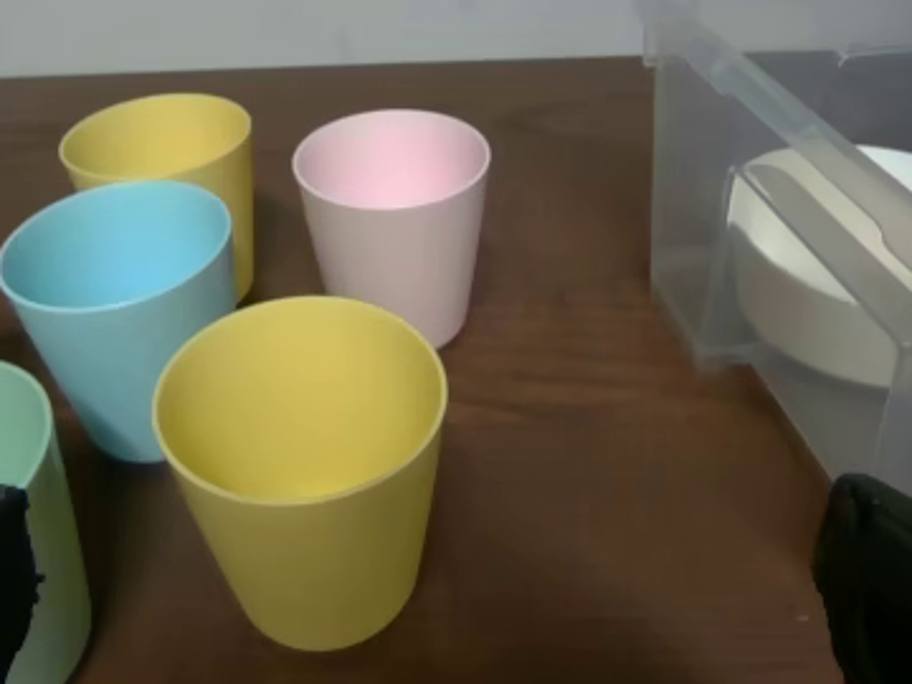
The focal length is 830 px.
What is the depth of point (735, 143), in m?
0.265
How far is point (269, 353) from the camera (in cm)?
24.5
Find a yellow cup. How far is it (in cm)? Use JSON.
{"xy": [305, 386], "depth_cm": 25.2}
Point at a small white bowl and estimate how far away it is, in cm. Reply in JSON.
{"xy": [811, 320], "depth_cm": 26.3}
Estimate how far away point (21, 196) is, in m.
0.461
